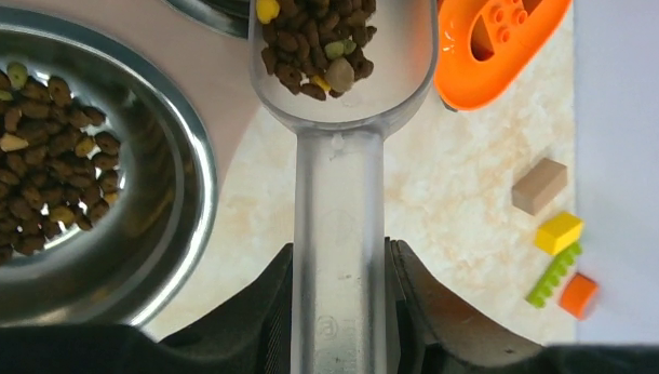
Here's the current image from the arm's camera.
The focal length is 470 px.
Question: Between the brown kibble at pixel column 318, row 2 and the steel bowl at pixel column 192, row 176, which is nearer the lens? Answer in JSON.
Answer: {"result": "brown kibble"}

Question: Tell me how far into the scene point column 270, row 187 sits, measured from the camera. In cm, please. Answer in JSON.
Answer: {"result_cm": 27}

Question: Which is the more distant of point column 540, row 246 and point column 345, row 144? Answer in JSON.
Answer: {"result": "point column 540, row 246"}

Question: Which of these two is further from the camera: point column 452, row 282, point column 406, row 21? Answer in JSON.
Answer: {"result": "point column 452, row 282"}

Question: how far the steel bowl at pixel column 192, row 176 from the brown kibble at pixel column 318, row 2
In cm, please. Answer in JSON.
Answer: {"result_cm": 9}

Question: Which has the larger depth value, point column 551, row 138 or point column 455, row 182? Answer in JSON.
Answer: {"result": "point column 551, row 138"}

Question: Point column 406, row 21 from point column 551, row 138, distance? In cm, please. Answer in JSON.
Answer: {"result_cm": 35}

